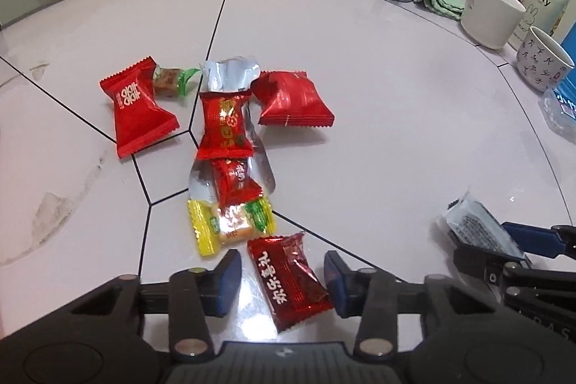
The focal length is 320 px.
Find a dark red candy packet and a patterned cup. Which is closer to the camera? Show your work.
Dark red candy packet: pixel (295, 295), depth ≈ 15.7 cm
Patterned cup: pixel (542, 63), depth ≈ 29.6 cm
Comparison: 15.7 < 29.6
Closer to the camera: dark red candy packet
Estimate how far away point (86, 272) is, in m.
0.16
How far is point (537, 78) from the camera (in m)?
0.32
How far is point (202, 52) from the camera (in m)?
0.27
